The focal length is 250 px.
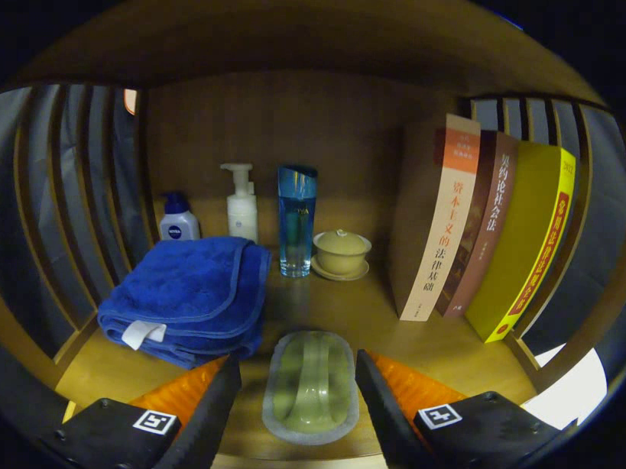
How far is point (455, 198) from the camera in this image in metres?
0.231

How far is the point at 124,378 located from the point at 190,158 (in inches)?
14.96

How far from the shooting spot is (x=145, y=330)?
0.184 m

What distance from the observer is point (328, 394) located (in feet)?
0.463

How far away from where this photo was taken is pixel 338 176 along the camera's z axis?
0.398 meters

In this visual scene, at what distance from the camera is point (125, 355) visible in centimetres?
18.9

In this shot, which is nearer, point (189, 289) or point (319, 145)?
point (189, 289)

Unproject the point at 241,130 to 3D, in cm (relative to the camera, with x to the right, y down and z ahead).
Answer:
(-10.9, -19.4, 35.7)

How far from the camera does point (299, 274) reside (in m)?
0.393

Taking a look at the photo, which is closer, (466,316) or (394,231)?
(466,316)

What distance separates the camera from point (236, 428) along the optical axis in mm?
140

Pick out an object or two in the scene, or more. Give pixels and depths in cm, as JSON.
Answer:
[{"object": "folded blue towel", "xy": [190, 300], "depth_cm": 21.8}, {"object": "wooden countertop", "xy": [400, 342], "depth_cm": 25.9}, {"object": "saucer", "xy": [348, 277], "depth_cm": 37.5}, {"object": "pale green oblong dish", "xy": [310, 386], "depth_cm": 14.4}]

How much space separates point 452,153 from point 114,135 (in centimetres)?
43.7

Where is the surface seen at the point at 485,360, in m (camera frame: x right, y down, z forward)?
(0.221, 0.167, 0.216)

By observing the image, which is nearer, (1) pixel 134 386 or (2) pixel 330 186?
(1) pixel 134 386

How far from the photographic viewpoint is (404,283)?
31.2 centimetres

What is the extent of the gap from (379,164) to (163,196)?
378mm

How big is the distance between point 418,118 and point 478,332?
1.281 feet
